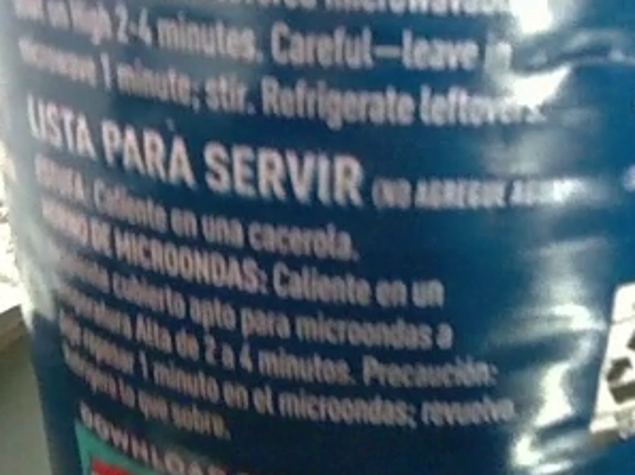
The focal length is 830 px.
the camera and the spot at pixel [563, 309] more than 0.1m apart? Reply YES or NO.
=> NO
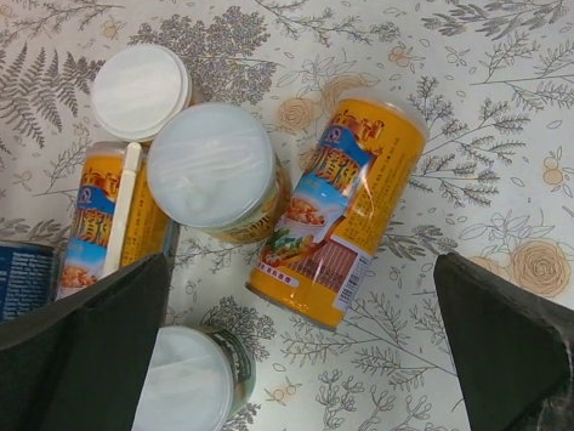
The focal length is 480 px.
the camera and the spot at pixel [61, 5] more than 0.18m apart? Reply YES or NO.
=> YES
